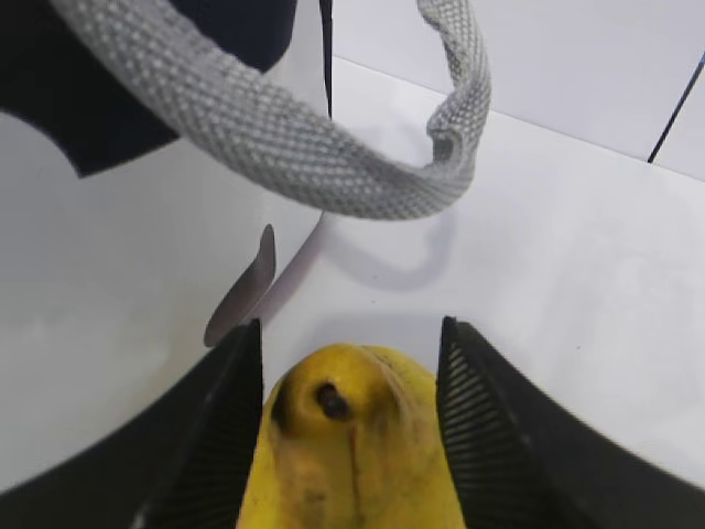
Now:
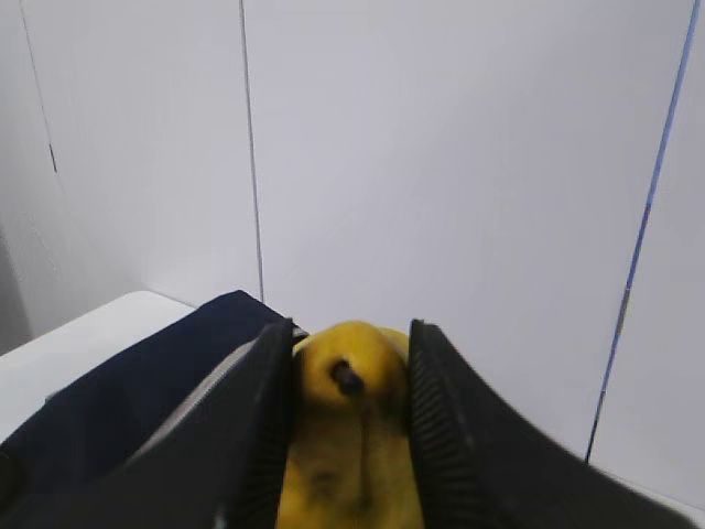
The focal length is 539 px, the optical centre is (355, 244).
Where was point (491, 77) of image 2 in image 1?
out of view
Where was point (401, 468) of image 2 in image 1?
moved
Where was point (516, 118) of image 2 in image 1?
out of view
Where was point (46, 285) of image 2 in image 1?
out of view
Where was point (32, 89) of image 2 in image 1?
out of view
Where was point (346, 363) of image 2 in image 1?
moved
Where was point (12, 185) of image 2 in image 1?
out of view
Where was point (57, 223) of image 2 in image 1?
out of view
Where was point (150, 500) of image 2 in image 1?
on the gripper
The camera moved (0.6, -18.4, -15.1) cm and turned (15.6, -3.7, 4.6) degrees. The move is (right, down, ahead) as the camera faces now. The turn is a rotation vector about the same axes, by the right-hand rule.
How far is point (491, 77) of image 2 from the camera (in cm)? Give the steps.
In image 1: out of view, so can't triangulate
Estimated depth ≈ 44.1 cm
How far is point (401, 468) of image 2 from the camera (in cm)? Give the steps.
In image 1: it moved, so can't triangulate
Estimated depth ≈ 11.0 cm
